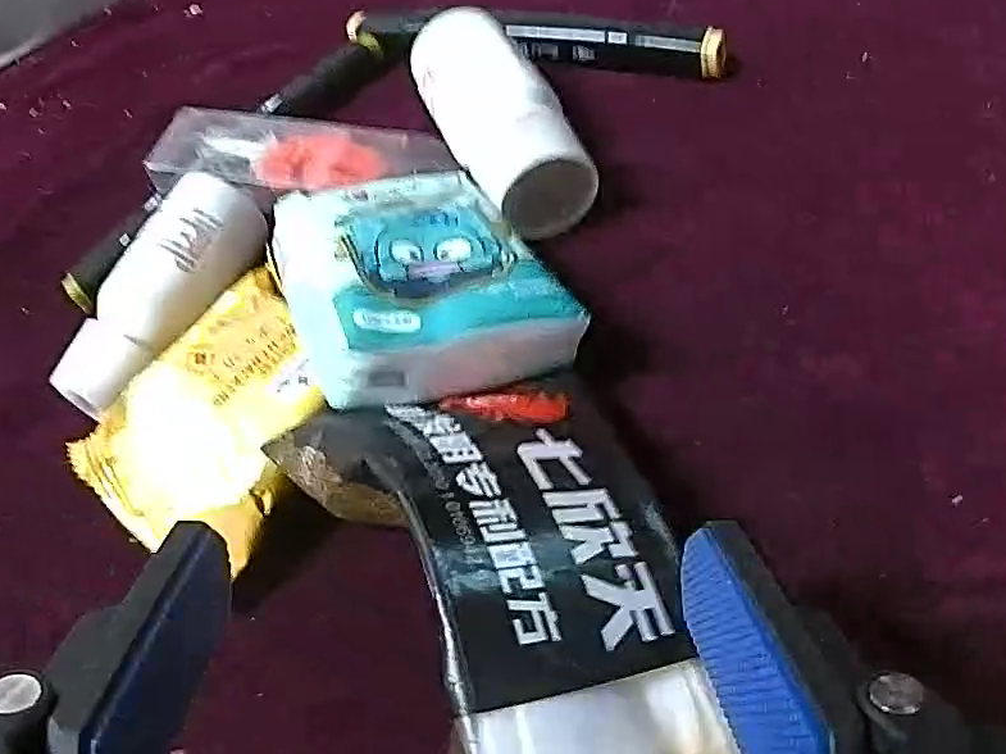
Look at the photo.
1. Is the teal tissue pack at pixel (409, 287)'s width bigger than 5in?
no
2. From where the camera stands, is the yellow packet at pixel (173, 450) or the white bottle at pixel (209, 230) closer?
Should be the yellow packet.
